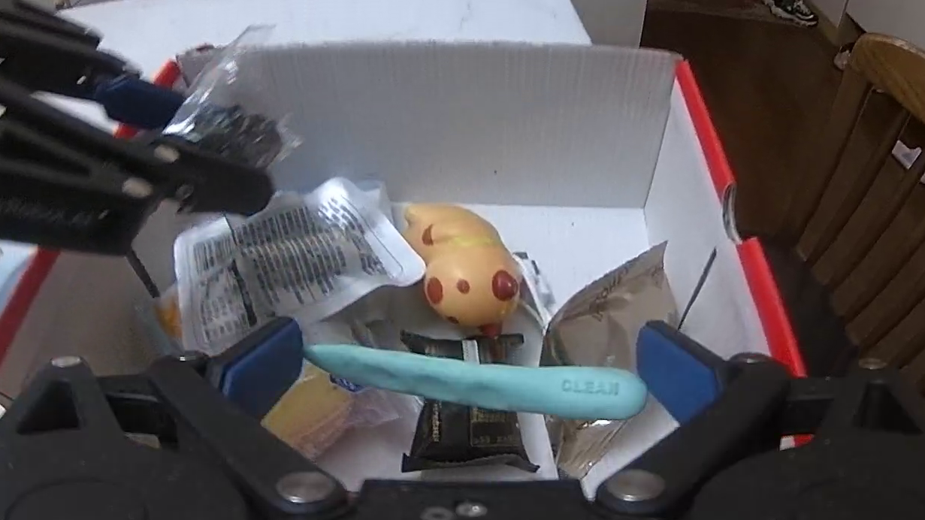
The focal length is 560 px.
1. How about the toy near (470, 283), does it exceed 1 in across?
Yes.
